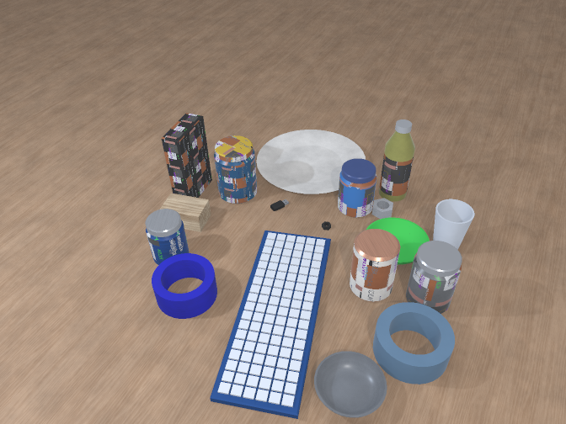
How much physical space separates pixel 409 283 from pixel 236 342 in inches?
11.87

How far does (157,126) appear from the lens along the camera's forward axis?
1306 mm

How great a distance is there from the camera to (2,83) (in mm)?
1506

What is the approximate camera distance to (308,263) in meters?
0.918

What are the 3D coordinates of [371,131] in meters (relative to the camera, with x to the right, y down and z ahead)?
(0.219, -0.200, 1.267)

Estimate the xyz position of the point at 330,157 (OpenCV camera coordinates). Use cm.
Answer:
(11.1, -12.7, 118.1)

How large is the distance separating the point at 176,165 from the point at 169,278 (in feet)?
0.772

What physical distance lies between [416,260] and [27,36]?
163.7 centimetres

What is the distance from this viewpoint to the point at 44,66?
1.585m

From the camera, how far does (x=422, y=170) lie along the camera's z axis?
3.758 ft

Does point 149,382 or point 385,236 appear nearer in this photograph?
point 149,382

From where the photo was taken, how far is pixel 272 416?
2.370 feet

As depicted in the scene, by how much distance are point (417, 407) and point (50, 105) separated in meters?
1.226

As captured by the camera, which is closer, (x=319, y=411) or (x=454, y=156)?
(x=319, y=411)

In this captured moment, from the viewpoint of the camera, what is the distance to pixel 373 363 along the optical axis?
757 mm

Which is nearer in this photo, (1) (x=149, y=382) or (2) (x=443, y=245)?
(1) (x=149, y=382)

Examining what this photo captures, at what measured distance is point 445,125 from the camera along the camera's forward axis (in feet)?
4.198
